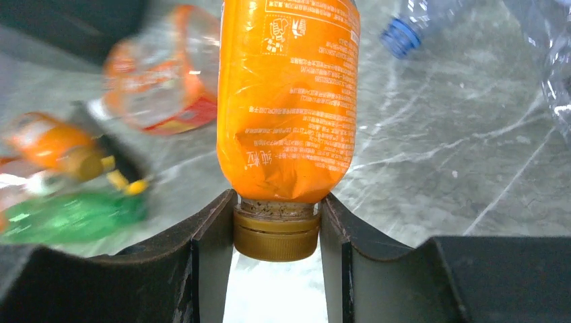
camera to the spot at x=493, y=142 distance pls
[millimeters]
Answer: 229 millimeters
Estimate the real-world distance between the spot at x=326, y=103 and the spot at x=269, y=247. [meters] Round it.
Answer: 0.06 meters
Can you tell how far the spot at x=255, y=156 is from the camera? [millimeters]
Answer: 112 millimeters
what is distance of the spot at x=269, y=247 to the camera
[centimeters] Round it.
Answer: 12 centimeters
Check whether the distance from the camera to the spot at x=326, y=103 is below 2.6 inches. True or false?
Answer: False
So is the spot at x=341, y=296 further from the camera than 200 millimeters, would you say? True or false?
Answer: False
